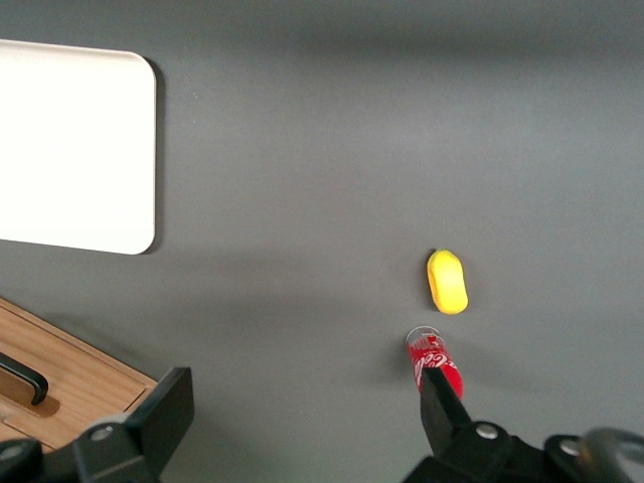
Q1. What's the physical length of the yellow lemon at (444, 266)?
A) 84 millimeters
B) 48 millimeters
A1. A

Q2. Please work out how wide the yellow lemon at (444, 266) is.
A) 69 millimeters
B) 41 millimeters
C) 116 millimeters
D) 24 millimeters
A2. B

